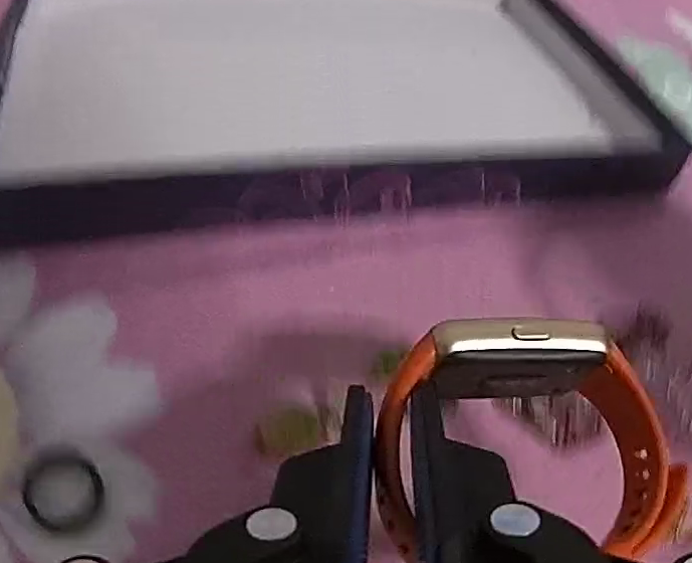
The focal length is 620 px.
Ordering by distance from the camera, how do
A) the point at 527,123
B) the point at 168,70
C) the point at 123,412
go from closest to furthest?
the point at 123,412
the point at 168,70
the point at 527,123

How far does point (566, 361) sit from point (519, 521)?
0.059 meters

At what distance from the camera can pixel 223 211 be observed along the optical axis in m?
0.199

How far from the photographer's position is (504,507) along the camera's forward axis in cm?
7.9

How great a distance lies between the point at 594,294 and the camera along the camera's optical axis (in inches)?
8.68

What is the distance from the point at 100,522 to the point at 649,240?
23.5 centimetres

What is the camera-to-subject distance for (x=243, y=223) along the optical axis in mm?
207

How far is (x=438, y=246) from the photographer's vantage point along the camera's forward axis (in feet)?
0.725

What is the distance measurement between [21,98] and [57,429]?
154 mm

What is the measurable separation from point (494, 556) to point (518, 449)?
0.108 m

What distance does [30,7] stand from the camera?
25.7cm

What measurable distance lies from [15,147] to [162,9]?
125 millimetres

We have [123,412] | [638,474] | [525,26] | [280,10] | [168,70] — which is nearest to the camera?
[638,474]

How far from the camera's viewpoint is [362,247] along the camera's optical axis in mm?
215

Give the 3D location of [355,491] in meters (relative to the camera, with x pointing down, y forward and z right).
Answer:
(0.030, 0.086, 0.001)

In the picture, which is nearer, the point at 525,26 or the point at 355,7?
the point at 355,7

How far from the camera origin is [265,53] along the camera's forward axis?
0.282 m

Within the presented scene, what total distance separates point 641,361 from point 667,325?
0.025 meters

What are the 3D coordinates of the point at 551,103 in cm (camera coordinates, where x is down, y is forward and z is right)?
(-9.3, 30.3, 10.8)

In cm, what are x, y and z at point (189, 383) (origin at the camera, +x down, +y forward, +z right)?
(2.9, 17.1, -4.5)

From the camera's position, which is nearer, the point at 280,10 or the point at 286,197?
the point at 286,197

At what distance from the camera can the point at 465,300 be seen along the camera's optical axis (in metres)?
0.208

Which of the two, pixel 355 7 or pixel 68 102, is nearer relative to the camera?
pixel 68 102
